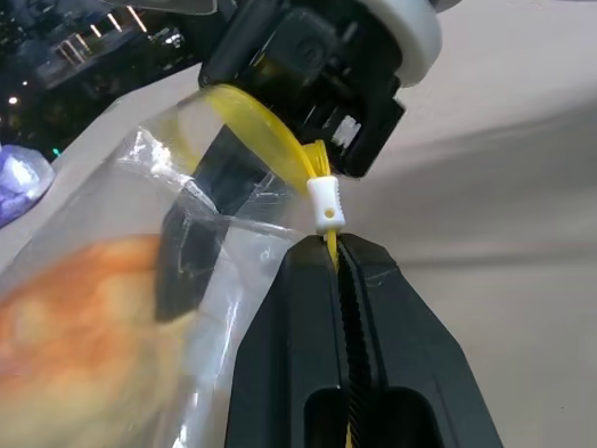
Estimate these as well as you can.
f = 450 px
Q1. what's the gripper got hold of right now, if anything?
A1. it's pinching a thin yellow strip just below a small white piece.

Q2. depth check: point x=393, y=57 beyond point x=319, y=274?
A2. yes

Q3. Need to know if point x=334, y=105 is further from the camera than the white slider located at x=327, y=203.
A3. yes

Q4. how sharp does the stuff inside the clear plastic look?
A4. pretty blurry

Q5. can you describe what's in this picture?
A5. a black gripper is working at the yellow edge of a clear plastic bag with something orange and cream inside, above a pale surface, with another black and white device at the top.

Q6. Can you tell me which is farther away, point x=587, y=117 or point x=157, y=141? Use a full sentence.
A6. Between point x=587, y=117 and point x=157, y=141, the object deeper in the scene is point x=587, y=117.

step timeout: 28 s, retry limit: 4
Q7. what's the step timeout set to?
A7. the step timeout is 28 s.

